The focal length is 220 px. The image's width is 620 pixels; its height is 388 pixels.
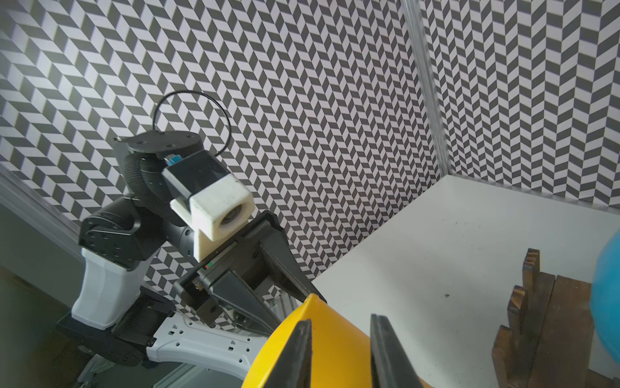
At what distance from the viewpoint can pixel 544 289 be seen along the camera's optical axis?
0.603ft

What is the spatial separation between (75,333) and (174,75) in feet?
1.507

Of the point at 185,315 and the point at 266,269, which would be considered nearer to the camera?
the point at 266,269

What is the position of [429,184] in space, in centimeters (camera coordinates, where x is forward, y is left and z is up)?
(86.9, -43.4, 6.2)

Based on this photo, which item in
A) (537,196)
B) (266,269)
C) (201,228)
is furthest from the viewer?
(537,196)

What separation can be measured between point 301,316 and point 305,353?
31mm

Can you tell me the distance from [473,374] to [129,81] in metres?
0.824

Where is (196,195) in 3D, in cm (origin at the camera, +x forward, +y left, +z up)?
(14.1, 8.2, 0.4)

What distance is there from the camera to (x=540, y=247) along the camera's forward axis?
46.2 centimetres

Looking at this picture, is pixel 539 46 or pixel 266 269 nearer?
pixel 266 269

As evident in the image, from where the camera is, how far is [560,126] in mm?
463

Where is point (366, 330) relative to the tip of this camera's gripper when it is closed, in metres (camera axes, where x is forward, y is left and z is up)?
(0.397, -0.095, -0.222)

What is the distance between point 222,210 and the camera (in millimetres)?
143

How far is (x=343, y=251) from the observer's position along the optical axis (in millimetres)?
791

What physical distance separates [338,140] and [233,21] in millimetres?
369

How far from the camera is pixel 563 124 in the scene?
18.02 inches

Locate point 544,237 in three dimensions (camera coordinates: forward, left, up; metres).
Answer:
(0.474, -0.490, -0.073)

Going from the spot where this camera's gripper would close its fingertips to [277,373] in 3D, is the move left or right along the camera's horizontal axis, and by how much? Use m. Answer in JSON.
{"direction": "left", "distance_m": 0.018}

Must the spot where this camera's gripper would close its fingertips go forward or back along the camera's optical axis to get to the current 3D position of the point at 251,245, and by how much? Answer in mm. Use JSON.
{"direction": "forward", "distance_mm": 101}

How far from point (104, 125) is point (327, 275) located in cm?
64.2

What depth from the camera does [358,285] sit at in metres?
0.593

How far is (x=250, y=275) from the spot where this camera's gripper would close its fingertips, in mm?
127

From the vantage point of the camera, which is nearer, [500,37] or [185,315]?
[185,315]

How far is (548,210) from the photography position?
52.0 cm

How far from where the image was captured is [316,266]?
30.41 inches

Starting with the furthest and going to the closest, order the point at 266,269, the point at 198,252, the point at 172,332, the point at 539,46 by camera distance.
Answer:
the point at 539,46
the point at 172,332
the point at 266,269
the point at 198,252

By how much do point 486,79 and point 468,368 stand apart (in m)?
0.597
